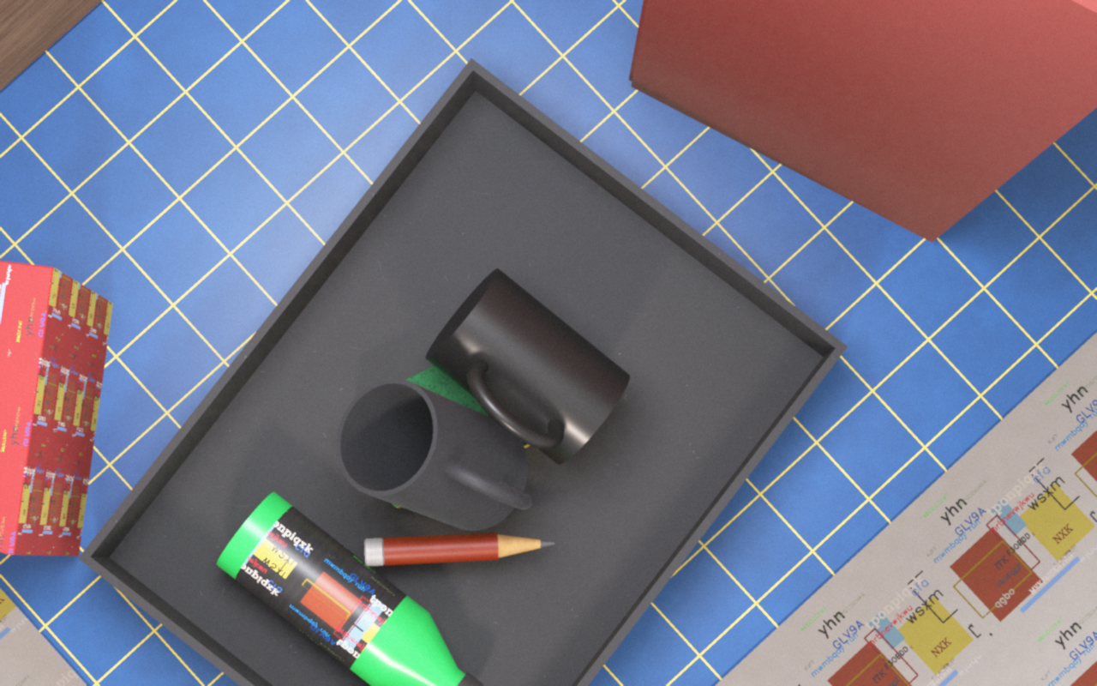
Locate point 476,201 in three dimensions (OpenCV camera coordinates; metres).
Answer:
(-0.048, -0.094, 1.717)

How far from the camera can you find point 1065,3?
108.4 cm

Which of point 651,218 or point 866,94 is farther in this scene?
point 651,218

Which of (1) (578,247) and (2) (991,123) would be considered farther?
(1) (578,247)

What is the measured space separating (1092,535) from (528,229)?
953mm

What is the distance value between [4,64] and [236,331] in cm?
33.3

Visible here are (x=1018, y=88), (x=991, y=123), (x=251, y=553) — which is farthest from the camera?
(x=251, y=553)

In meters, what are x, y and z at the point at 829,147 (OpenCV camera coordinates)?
(0.172, -0.120, 1.596)

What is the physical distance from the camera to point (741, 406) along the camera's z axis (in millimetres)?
1706

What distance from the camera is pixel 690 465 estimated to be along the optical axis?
1703 mm

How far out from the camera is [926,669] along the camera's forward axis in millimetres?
2455

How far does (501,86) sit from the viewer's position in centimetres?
165.1

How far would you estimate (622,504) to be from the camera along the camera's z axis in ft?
5.579

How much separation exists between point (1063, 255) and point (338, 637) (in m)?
0.537

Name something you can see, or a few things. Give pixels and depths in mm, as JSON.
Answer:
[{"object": "marker", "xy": [446, 548], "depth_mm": 1654}]

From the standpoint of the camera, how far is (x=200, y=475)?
170.1 cm

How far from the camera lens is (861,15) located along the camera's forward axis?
4.143 ft

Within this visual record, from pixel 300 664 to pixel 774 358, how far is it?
14.50 inches
